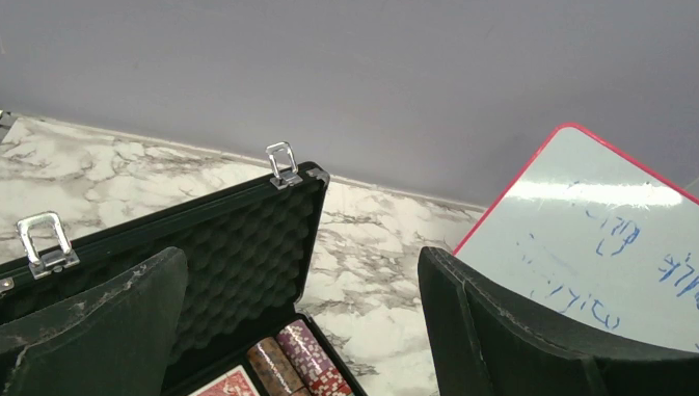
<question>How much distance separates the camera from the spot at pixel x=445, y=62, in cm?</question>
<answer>64.5</answer>
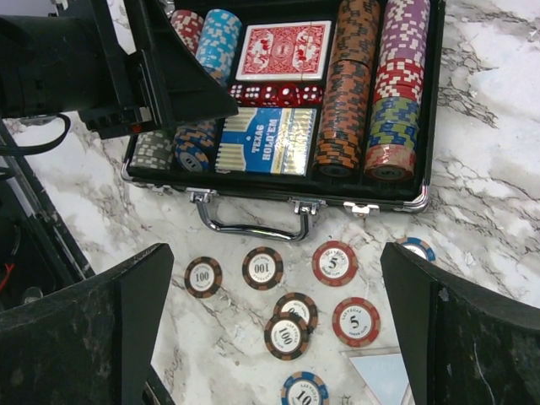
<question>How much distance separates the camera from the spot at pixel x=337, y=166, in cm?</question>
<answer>29.6</answer>
